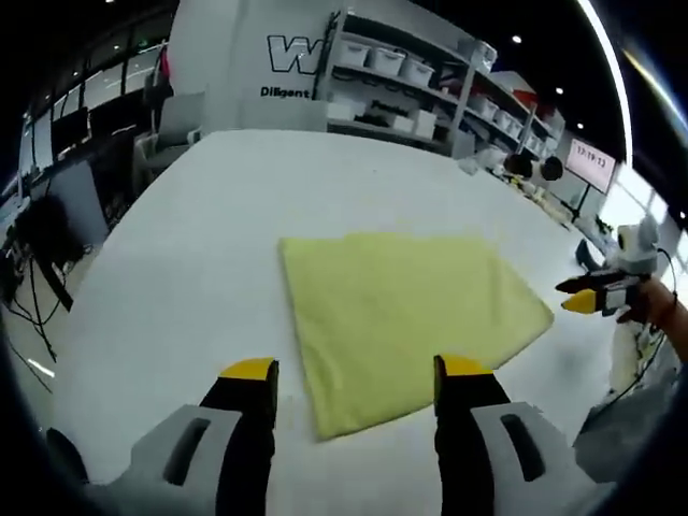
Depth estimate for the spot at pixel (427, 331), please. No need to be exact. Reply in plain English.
The spot at pixel (427, 331) has a depth from the camera of 21 centimeters.

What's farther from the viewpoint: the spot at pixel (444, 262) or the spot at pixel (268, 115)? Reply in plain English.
Between the spot at pixel (444, 262) and the spot at pixel (268, 115), the object deeper in the scene is the spot at pixel (268, 115).

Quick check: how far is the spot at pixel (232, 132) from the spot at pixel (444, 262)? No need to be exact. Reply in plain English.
The distance of the spot at pixel (232, 132) from the spot at pixel (444, 262) is about 91 centimeters.

